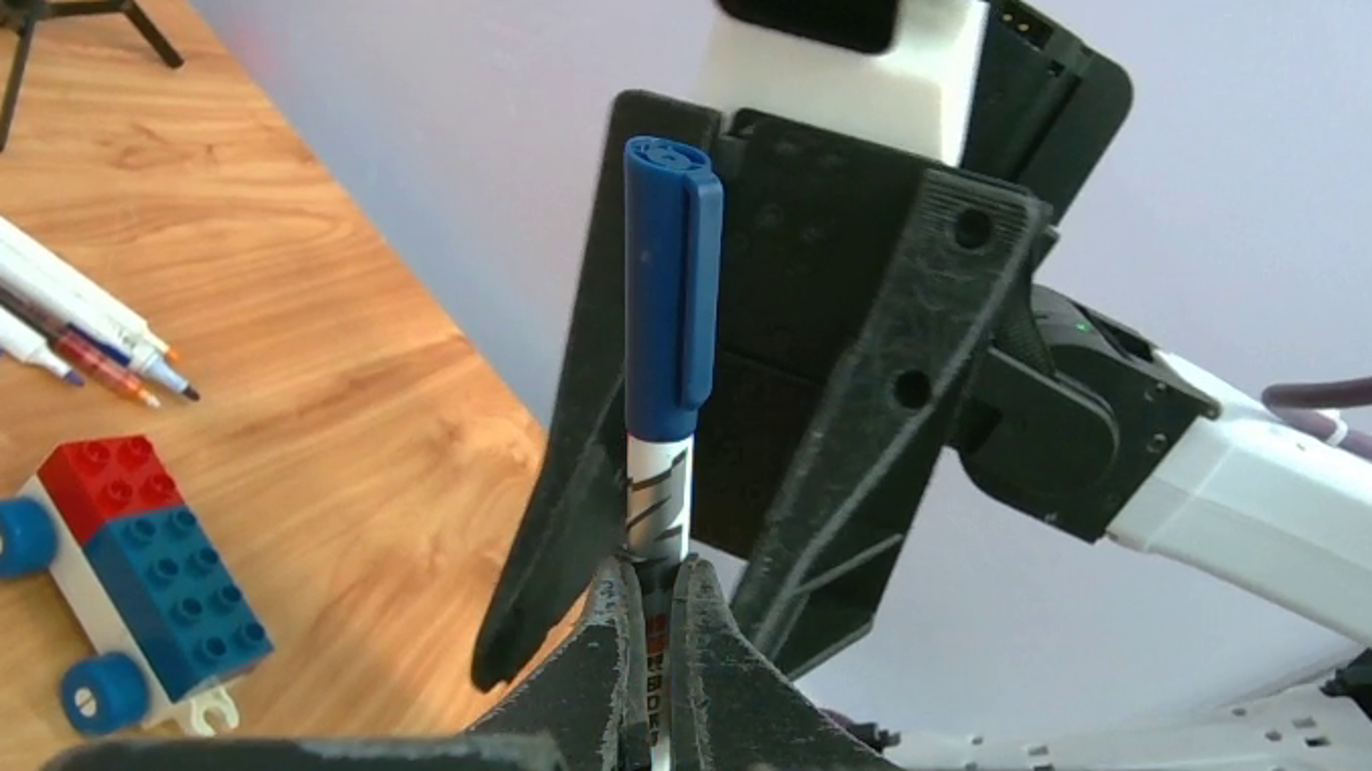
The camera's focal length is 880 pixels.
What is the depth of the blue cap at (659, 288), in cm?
11.6
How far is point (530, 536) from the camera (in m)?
0.159
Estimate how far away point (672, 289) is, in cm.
11.6
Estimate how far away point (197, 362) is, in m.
0.428
